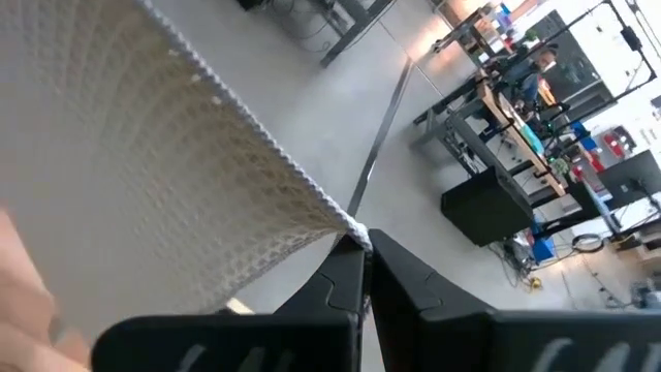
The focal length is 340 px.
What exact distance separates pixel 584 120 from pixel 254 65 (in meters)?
3.386

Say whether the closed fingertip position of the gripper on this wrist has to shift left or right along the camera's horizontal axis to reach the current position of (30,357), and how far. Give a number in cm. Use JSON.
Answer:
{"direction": "left", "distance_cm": 28.3}

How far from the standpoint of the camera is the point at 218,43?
216.6cm

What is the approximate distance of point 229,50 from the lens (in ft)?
7.291

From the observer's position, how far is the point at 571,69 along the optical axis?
3385 millimetres

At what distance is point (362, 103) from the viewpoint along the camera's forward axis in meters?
3.129

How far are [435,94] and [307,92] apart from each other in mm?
2414

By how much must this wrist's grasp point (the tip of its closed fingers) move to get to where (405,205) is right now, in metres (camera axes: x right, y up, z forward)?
(0.567, -0.132, 2.668)

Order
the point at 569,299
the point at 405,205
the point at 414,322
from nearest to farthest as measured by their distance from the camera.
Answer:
the point at 414,322
the point at 405,205
the point at 569,299

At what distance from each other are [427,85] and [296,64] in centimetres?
226.4

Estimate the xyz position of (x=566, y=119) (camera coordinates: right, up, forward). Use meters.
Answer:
(2.399, 0.703, 3.445)

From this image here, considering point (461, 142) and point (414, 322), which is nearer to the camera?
point (414, 322)

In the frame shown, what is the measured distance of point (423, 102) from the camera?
4079 mm

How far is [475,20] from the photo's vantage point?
12.496ft

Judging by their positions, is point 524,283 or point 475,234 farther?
point 524,283

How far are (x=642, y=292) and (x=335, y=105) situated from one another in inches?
185.68

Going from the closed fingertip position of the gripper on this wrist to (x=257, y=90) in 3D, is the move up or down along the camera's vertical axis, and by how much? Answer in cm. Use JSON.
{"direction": "up", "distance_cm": 65.8}

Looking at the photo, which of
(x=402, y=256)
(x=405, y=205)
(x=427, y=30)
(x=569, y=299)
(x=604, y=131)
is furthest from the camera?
(x=427, y=30)

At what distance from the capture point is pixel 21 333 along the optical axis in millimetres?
300

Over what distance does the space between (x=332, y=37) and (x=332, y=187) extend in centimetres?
194.9

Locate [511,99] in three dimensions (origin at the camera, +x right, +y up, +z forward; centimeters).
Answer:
(168.7, 83.6, 318.5)

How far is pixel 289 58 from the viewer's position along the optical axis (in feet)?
8.918

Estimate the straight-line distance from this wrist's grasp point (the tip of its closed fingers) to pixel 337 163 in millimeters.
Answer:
2311

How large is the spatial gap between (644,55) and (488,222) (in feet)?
6.964

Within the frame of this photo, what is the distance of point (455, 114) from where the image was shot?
3.120 metres

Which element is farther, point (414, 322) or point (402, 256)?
point (402, 256)

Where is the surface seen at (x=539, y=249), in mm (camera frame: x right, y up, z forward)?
(2341, -718, 3812)
